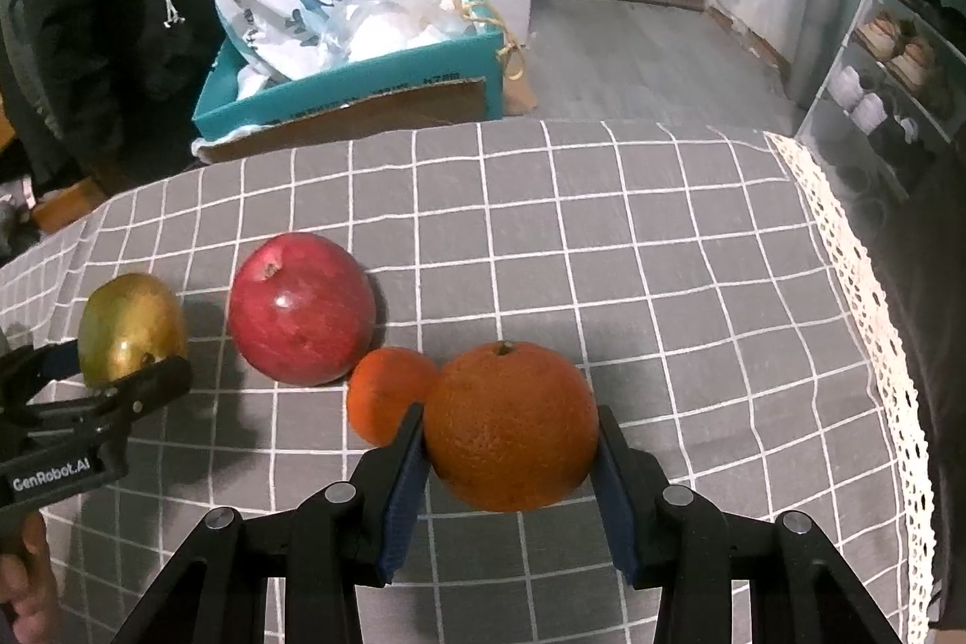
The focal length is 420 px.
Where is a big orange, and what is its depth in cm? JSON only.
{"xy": [511, 427], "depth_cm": 8.8}
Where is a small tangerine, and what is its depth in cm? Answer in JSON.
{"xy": [385, 393], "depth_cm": 15.5}
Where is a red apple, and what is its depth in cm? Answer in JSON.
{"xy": [301, 308], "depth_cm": 15.1}
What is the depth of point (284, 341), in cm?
14.9
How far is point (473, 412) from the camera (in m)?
0.09
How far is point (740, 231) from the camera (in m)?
0.22
